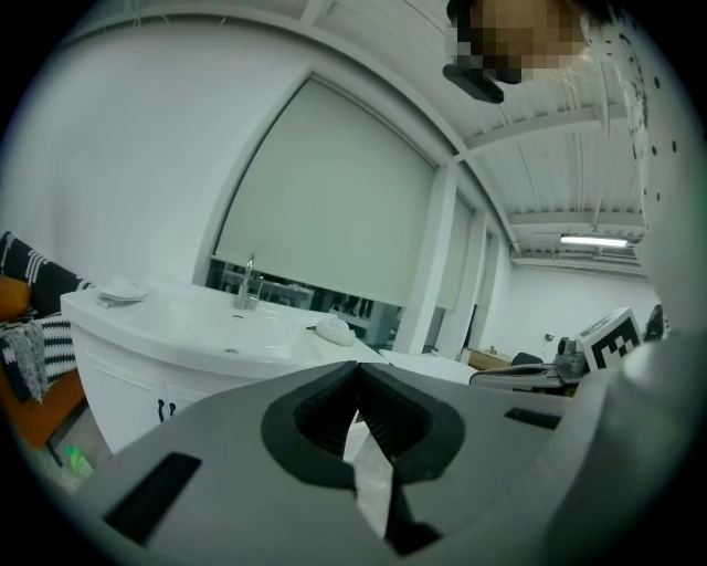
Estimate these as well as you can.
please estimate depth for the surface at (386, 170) 1.27 metres
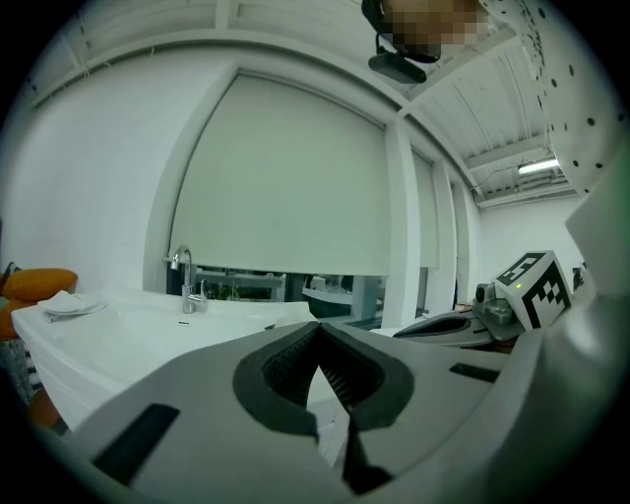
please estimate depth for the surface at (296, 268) 0.89 metres
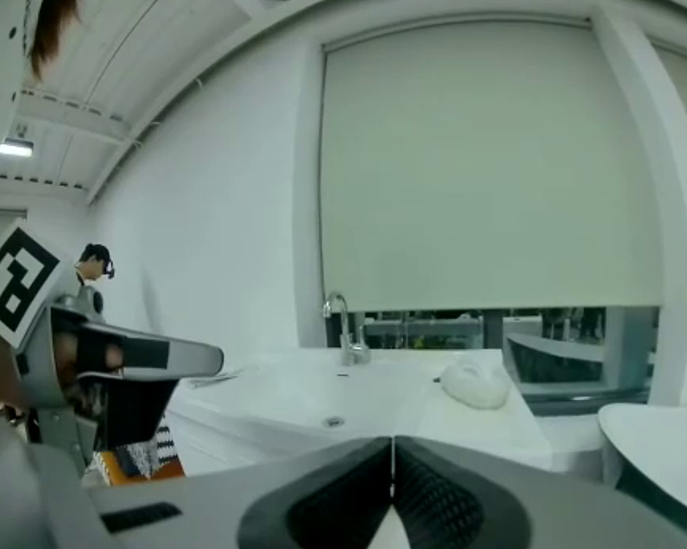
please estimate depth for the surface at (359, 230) 1.09 metres
